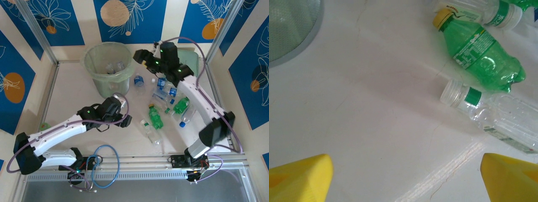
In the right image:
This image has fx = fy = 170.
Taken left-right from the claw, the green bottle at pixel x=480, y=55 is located 0.107 meters to the right.
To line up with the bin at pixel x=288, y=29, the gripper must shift left.
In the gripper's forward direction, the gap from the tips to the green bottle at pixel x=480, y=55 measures 0.171 meters.
